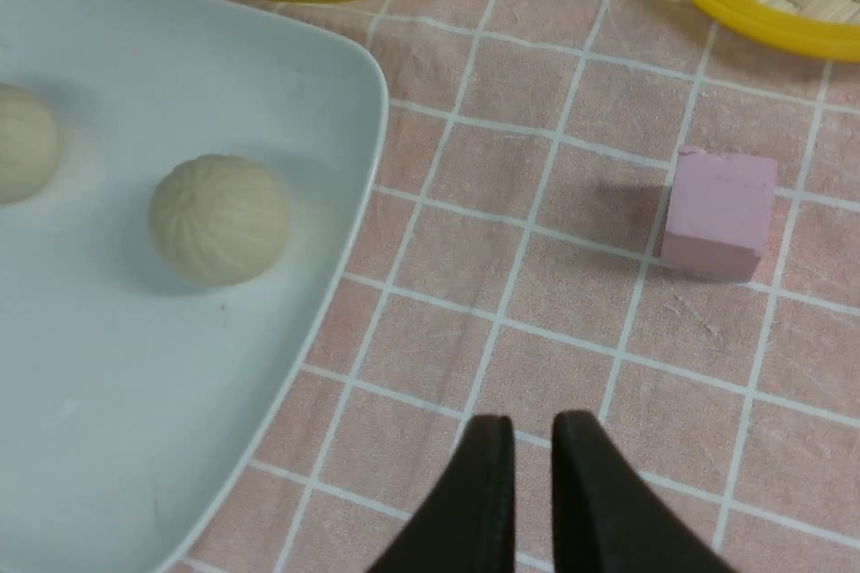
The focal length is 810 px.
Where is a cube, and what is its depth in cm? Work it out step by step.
Location: (719, 212)
Edges: (709, 277), (728, 155)
Size in the image = sqrt((728 - 709)^2 + (277 - 155)^2) = 123 px
Real size: about 4.6 cm
Distance = focal length * real size / size in the image = 810 * 4.6 / 123 = 30.3 cm
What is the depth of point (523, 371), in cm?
30.8
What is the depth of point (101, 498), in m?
0.31
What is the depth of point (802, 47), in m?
0.32
